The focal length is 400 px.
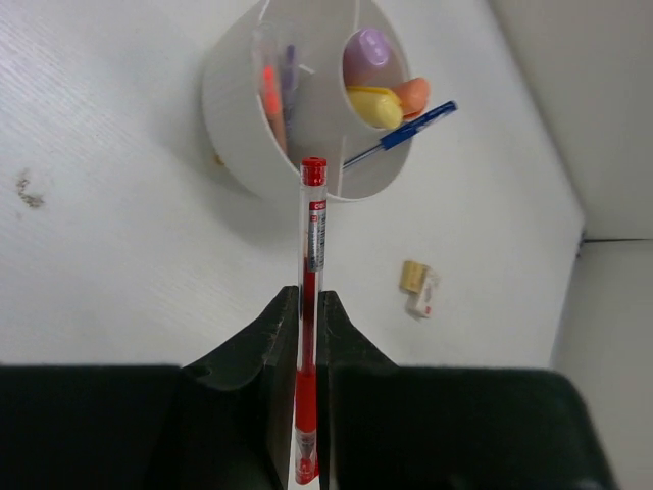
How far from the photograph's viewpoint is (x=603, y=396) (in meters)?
0.77

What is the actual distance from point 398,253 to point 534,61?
42.7 cm

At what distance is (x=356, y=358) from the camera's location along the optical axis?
0.273ft

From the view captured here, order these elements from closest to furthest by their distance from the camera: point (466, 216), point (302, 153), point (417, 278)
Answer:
point (302, 153) < point (417, 278) < point (466, 216)

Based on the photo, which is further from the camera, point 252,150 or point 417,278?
point 417,278

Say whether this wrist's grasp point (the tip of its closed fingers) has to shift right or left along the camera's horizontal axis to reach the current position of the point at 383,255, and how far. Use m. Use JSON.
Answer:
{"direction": "right", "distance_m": 0.071}

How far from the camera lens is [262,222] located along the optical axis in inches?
13.07

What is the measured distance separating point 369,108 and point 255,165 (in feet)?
0.27

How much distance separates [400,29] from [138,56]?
0.972 ft

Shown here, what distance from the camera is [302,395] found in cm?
15.9

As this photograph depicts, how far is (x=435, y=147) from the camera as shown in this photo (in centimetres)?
48.8

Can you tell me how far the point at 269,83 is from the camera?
21.6 centimetres

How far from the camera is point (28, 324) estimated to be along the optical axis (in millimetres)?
230

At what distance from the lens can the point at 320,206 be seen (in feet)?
0.44

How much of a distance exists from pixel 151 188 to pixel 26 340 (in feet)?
0.39

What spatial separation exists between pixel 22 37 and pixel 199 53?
107 millimetres

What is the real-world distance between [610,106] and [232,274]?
0.67 meters

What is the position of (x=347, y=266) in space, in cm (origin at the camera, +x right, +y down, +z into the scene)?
(2.5, 1.6, 39.6)

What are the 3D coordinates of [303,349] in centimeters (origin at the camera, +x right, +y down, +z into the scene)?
(-0.7, 3.7, 15.1)

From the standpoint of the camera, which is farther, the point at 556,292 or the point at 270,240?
the point at 556,292

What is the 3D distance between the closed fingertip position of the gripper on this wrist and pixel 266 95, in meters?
0.13

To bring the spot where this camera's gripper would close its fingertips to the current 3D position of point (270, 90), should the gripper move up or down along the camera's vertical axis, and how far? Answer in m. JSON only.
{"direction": "up", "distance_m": 0.106}

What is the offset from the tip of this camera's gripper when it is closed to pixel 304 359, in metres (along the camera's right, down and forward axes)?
(-0.001, 0.025, 0.003)

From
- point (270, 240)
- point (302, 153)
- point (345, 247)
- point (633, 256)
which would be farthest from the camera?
point (633, 256)

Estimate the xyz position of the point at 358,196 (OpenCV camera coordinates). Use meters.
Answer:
(0.026, -0.039, 0.283)

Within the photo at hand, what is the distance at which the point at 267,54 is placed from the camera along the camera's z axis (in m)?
0.21

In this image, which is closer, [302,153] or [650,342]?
[302,153]
